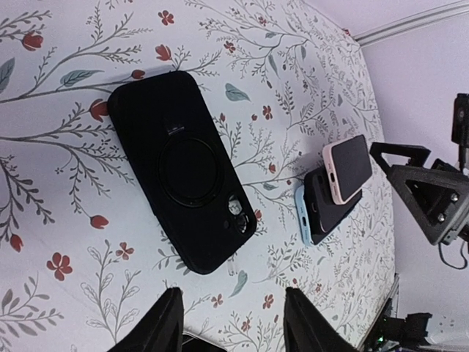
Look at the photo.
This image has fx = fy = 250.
| fingertip-to-stacked pink-cased phone at x=346, y=169 distance | 25.6cm |
